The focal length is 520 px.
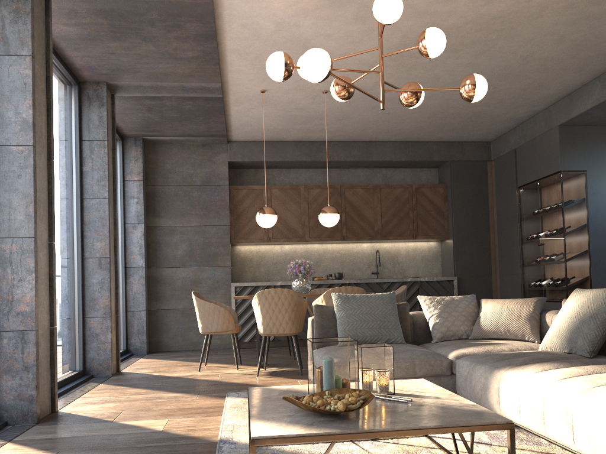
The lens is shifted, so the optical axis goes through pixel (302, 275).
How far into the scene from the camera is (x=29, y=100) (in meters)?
3.41

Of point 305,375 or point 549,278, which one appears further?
point 549,278

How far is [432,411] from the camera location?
2.03 meters

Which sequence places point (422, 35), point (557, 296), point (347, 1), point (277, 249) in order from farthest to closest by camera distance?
point (277, 249) > point (557, 296) > point (347, 1) > point (422, 35)

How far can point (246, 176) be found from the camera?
26.9ft

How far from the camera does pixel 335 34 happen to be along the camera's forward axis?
461 centimetres

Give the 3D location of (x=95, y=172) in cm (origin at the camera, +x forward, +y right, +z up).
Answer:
(530, -210, 104)

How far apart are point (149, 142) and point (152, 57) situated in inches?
109

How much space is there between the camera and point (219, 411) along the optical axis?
355cm

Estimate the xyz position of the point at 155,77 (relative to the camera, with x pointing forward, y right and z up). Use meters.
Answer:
(5.29, -1.49, 2.00)

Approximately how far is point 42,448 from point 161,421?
2.39 ft

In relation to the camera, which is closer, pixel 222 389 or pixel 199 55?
pixel 222 389

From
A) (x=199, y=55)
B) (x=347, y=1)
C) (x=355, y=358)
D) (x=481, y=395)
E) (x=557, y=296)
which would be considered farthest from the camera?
(x=557, y=296)

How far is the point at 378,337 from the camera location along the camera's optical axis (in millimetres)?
3935

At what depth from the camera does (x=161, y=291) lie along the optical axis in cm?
752

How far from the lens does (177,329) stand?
296 inches

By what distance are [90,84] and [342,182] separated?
417cm

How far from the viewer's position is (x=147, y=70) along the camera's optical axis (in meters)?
5.10

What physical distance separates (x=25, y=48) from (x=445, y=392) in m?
3.36

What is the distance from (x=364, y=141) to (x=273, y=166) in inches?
56.9

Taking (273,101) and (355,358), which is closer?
(355,358)

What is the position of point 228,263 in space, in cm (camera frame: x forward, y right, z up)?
(764, -109, 16)

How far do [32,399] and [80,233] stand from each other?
226cm
